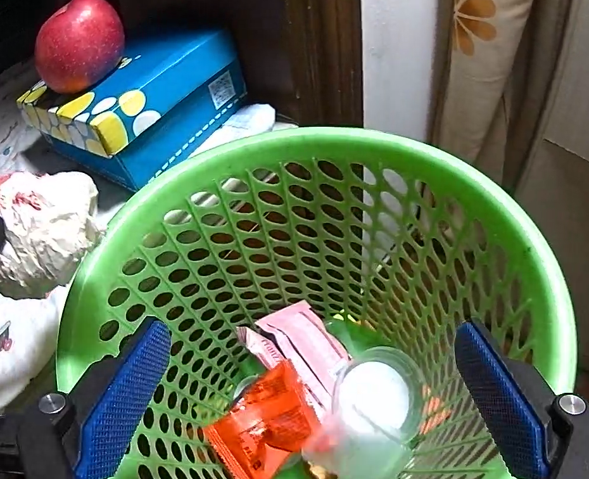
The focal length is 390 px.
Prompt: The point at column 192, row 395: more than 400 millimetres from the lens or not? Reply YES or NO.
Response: NO

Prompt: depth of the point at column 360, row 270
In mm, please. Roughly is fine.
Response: 338

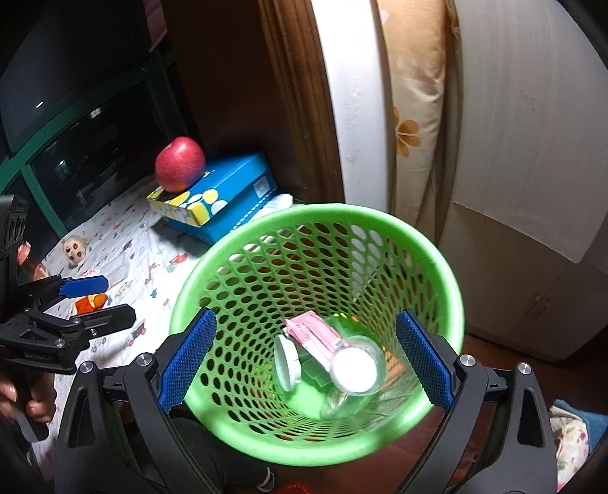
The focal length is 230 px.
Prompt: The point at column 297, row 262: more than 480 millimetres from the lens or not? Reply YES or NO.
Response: NO

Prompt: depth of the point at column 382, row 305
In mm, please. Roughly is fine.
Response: 312

